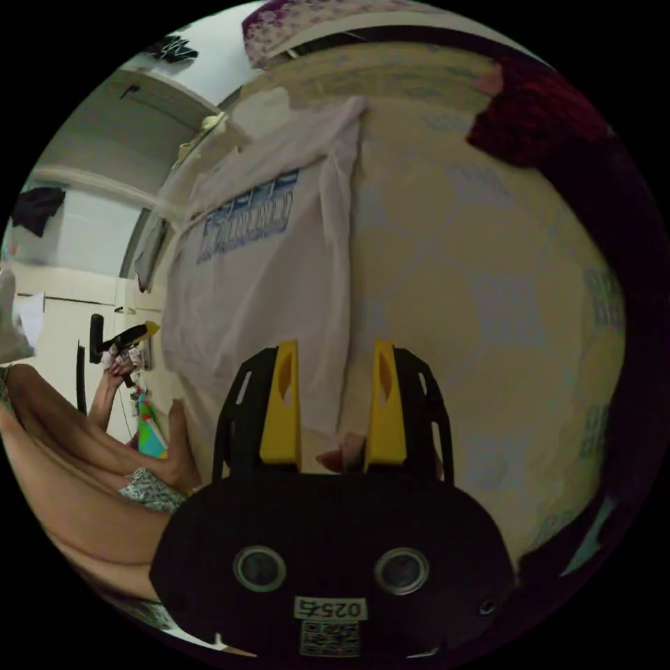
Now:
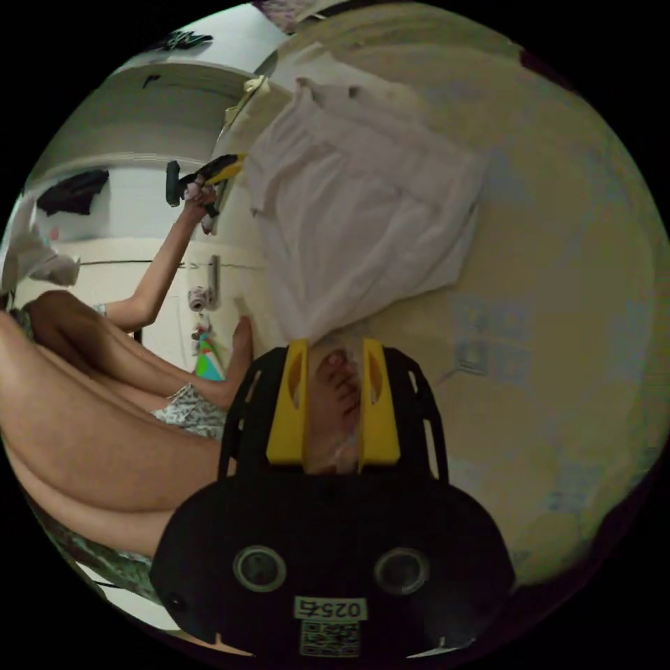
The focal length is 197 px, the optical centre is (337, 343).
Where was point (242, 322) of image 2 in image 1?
[175, 404]
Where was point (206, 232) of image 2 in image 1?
[142, 291]
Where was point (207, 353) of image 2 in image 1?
[148, 419]
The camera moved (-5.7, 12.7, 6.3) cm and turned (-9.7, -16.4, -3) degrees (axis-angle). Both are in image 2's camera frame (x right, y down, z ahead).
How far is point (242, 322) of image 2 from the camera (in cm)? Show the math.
In image 1: (175, 404)
Lens distortion: too large to triangulate
Depth by eye ≈ 52.1 cm
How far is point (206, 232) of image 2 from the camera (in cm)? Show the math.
In image 1: (142, 291)
Lens distortion: too large to triangulate
Depth by eye ≈ 73.6 cm
